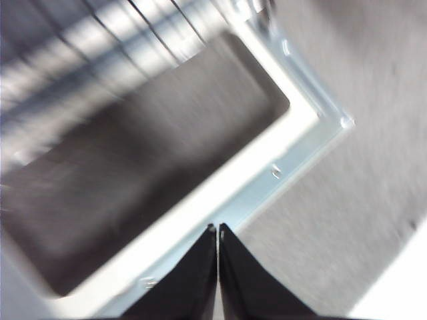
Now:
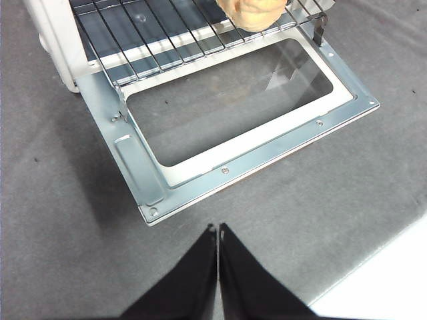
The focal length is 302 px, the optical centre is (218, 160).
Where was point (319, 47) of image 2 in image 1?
[269, 41]
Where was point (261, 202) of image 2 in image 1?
hidden
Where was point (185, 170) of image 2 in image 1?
[92, 295]
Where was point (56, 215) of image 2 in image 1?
out of view
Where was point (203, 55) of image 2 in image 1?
[95, 85]
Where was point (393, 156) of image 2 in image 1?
[370, 171]
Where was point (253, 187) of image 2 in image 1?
hidden
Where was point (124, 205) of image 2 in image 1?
out of view
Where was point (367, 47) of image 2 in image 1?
[332, 12]
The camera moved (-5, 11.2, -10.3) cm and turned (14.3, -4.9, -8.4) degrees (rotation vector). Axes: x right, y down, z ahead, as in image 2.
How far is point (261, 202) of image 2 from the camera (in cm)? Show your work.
Match in image 1: hidden, so can't triangulate
Estimated depth ≈ 32.1 cm
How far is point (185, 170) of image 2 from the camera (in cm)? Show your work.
Match in image 1: (92, 295)
Lens distortion: small
Corrected for the turn = (92, 295) rotated by (-14.3, 4.9, 8.4) degrees = (79, 369)
Disparity in y = 369 - 170 = 199 px
Pixels from centre = 369 - 160 = 209 px
Depth = (focal length × move down - pixels from centre × move ahead) / disparity = (302 × 11.2 - 209 × (-10.3)) / 199 = (3382.4 - (-2152.7)) / 199 = 5535.1 / 199 = 27.8 cm
